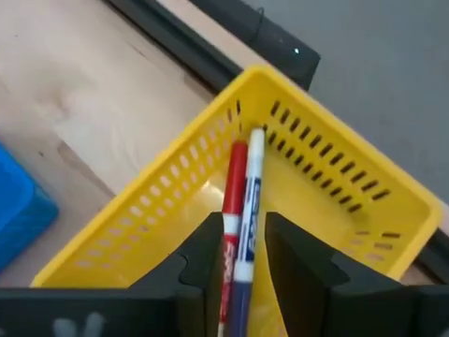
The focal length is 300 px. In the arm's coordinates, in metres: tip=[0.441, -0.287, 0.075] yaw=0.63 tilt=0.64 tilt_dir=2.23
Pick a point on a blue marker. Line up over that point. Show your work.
Blue marker: pixel (246, 253)
Where the gripper would land: (236, 234)
Error right in the picture: about 0.006 m
Error up in the picture: about -0.011 m
Picture right, in the arm's axes = (cos(yaw), sin(yaw)) = (cos(0.63), sin(0.63)) = (0.808, 0.589)
Picture up, in the arm's axes = (-sin(yaw), cos(yaw)) = (-0.589, 0.808)
Move = error right * picture right + error up * picture up = 0.006 * (0.808, 0.589) + (-0.011) * (-0.589, 0.808) = (0.011, -0.005) m
New position = tip + move = (0.441, -0.287) + (0.011, -0.005) = (0.452, -0.292) m
Length of the move = sqrt(0.011^2 + (-0.005)^2) = 0.012 m
Lined up already (within 0.02 m)? 0.012 < 0.02, so yes
